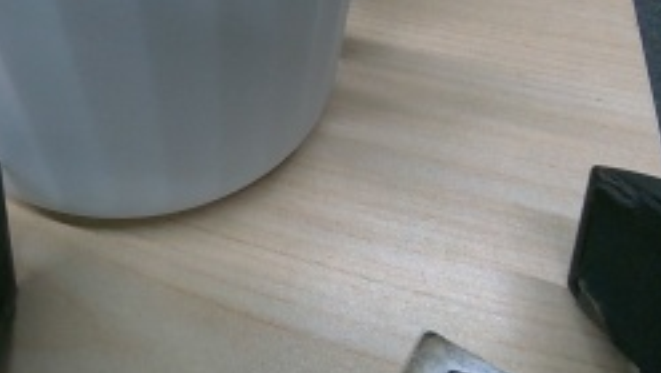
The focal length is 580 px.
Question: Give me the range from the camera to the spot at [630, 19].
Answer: 6.2 inches

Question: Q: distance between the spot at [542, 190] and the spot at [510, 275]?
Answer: 0.8 inches

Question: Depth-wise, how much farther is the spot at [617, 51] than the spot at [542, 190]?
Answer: 1.1 inches

